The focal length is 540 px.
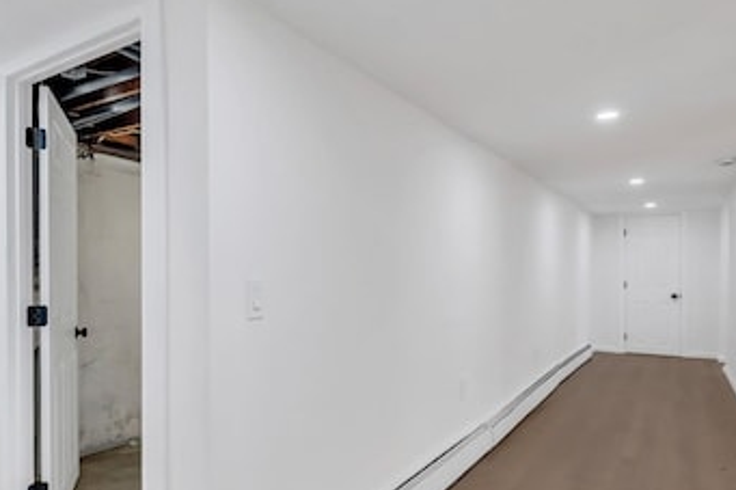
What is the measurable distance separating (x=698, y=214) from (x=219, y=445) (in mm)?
9379

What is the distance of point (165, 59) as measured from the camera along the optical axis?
1772 millimetres

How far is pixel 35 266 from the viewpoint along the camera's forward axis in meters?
2.32

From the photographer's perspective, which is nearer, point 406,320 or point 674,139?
point 406,320

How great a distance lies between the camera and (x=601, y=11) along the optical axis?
225 centimetres

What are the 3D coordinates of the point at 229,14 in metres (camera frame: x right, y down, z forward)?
(-0.48, -0.76, 1.79)

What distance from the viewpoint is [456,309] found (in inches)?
151

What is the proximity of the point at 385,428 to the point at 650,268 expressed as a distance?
316 inches

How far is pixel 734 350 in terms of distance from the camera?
267 inches

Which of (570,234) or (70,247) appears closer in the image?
(70,247)

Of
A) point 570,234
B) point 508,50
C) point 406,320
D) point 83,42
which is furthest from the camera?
point 570,234

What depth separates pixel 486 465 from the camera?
154 inches

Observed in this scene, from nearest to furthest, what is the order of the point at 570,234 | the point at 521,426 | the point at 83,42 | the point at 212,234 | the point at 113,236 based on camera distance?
1. the point at 212,234
2. the point at 83,42
3. the point at 113,236
4. the point at 521,426
5. the point at 570,234

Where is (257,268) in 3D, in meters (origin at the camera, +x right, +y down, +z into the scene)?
(-0.40, 0.09, 1.88)

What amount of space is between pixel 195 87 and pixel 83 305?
2633 millimetres

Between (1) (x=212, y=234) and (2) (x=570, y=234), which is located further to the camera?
(2) (x=570, y=234)

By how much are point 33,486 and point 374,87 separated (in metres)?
2.53

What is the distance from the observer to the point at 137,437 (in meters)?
3.97

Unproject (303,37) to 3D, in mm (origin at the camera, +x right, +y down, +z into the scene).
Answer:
(-286, -822, 2216)

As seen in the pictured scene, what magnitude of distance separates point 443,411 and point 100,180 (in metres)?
2.92

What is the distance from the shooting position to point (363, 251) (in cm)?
265

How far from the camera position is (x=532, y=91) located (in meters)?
3.19

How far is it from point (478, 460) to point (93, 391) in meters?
2.80
